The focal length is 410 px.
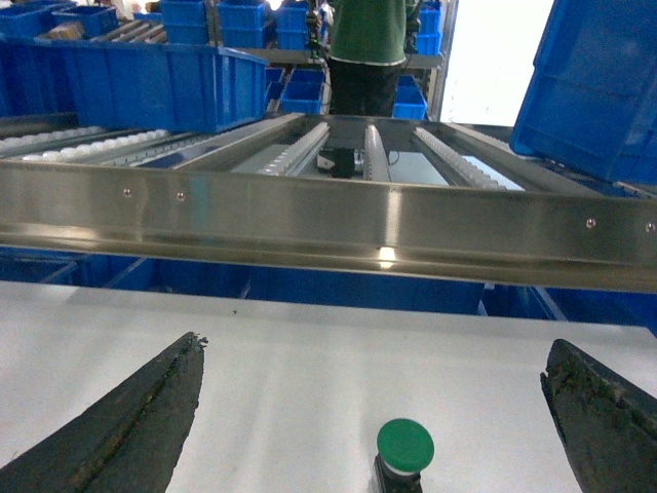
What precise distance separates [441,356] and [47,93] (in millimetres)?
1018

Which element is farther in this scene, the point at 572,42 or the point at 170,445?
the point at 572,42

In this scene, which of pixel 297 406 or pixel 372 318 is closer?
pixel 297 406

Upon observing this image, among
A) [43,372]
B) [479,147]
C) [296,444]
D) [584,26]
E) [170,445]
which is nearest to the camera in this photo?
[170,445]

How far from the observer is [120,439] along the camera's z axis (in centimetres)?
6.9

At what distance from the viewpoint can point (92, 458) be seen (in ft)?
0.205

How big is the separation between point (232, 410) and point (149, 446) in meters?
0.325

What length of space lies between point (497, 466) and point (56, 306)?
51.2 centimetres

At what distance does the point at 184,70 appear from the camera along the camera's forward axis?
86.2cm

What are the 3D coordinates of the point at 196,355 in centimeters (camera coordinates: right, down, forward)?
(-3.2, 2.4, 9.6)

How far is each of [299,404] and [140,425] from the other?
33.2 cm

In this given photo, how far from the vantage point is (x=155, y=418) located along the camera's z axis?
7.8 centimetres

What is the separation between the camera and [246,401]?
0.387 meters

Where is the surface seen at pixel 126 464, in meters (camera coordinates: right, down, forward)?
(-0.036, 0.036, 0.070)

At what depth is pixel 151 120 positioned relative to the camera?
91.6 cm

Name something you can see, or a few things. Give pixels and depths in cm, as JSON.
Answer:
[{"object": "green button", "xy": [404, 458], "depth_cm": 26.3}]

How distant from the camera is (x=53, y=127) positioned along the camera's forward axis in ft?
2.889

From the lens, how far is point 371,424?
0.369m
